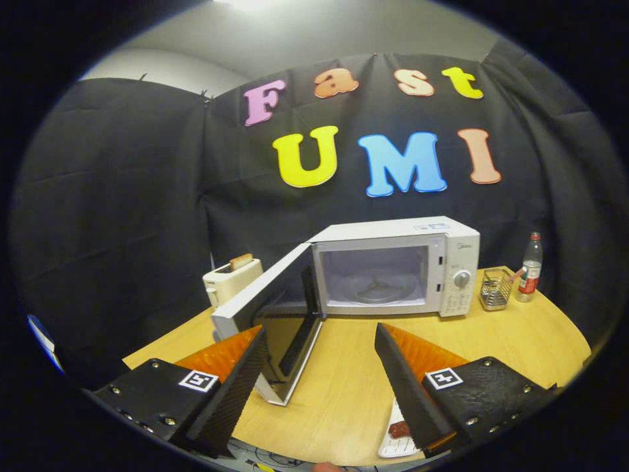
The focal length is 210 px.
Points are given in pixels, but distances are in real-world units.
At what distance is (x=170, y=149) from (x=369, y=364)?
1241 mm

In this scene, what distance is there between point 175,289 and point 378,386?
931mm

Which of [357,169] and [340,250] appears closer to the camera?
[340,250]

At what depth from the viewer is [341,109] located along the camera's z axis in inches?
31.98

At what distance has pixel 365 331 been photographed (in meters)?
0.442

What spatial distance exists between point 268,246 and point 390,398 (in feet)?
2.804

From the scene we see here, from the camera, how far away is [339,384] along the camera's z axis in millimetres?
295

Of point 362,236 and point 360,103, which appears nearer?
point 362,236

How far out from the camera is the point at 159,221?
0.782m

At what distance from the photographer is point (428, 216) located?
2.523ft

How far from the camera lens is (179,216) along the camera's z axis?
2.890 ft

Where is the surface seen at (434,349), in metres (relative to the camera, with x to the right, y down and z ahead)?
(0.067, 0.072, 0.090)

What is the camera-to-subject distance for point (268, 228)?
0.973m

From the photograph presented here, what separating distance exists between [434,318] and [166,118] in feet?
4.797

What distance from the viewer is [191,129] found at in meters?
0.914

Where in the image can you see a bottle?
(529, 267)

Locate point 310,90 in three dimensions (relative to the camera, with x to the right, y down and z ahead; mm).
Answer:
(-27, -840, 841)

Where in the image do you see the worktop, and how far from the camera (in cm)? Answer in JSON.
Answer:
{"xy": [348, 387], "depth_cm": 28.4}

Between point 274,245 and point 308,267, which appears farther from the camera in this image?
point 274,245
